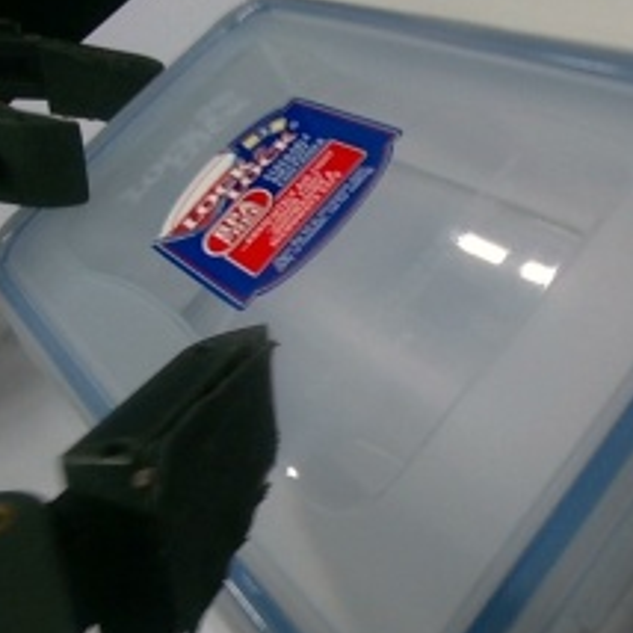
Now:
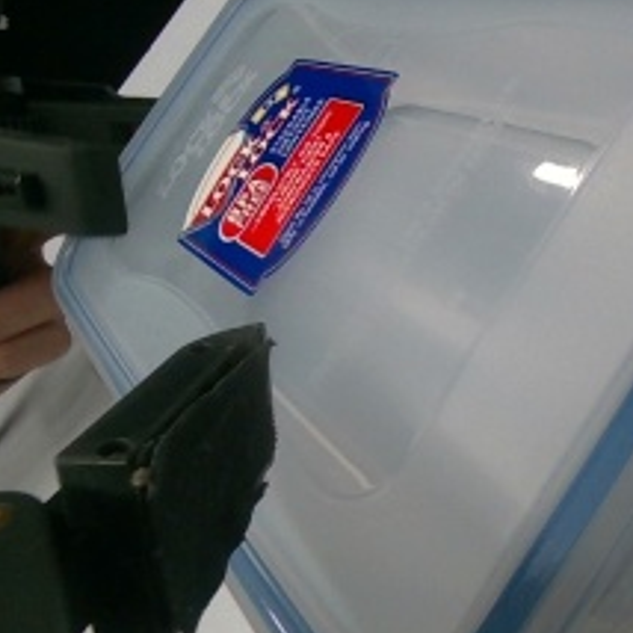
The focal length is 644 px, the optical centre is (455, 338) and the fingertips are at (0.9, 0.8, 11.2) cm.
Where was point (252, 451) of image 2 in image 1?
[255, 452]
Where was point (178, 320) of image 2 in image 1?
[152, 328]
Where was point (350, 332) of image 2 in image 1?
[347, 359]
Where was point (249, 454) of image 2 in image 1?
[252, 455]
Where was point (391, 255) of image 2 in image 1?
[391, 295]
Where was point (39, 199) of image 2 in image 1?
[0, 175]
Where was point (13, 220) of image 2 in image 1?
out of view
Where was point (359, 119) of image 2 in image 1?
[362, 165]
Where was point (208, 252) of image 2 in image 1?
[191, 264]
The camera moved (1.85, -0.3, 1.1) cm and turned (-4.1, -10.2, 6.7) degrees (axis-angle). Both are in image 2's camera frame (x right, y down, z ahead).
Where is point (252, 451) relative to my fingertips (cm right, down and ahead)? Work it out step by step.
Match in image 1: (255, 452)
Lens distortion: small
Corrected for the turn = (255, 452) rotated by (4.1, 10.2, -6.7) degrees = (388, 417)
Parallax in x = 388 − 252 = 136 px
Pixels from centre = 388 − 455 = -67 px
Depth = (focal length × move right − pixels from centre × move ahead) ÷ parallax = (644 × 1.85 − (-67) × 1.1) ÷ 136 = (1191.4 − (-73.7)) ÷ 136 = 1265.1 ÷ 136 = 9.3 cm
Right of the camera = (x − centre x) × depth ÷ focal length = (252 − 455) × 9.3 ÷ 644 = -2.9 cm
Down from the camera = (y − centre y) × depth ÷ focal length = (451 − 338) × 9.3 ÷ 644 = 1.6 cm
Offset = (right, down, depth) − fingertips = (-2.9, 1.6, 9.3) − (0.9, 0.8, 11.2) = (-3.8, 0.8, -1.9) cm
Would closing now pinch that exact spot? maybe
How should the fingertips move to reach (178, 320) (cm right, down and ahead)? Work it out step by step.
Match in image 1: (152, 328)
Lens distortion: small
Corrected for the turn = (152, 328) rotated by (4.1, 10.2, -6.7) degrees = (280, 311)
Parallax in x = 280 − 178 = 102 px
Pixels from centre = 280 − 455 = -175 px
Depth = (focal length × move right − pixels from centre × move ahead) ÷ parallax = (644 × 1.85 − (-175) × 1.1) ÷ 102 = (1191.4 − (-192.5)) ÷ 102 = 1383.9 ÷ 102 = 13.6 cm
Right of the camera = (x − centre x) × depth ÷ focal length = (178 − 455) × 13.6 ÷ 644 = -5.8 cm
Down from the camera = (y − centre y) × depth ÷ focal length = (320 − 338) × 13.6 ÷ 644 = -0.4 cm
Offset = (right, down, depth) − fingertips = (-5.8, -0.4, 13.6) − (0.9, 0.8, 11.2) = (-6.7, -1.2, 2.4) cm
Would closing now pinch that exact spot? no
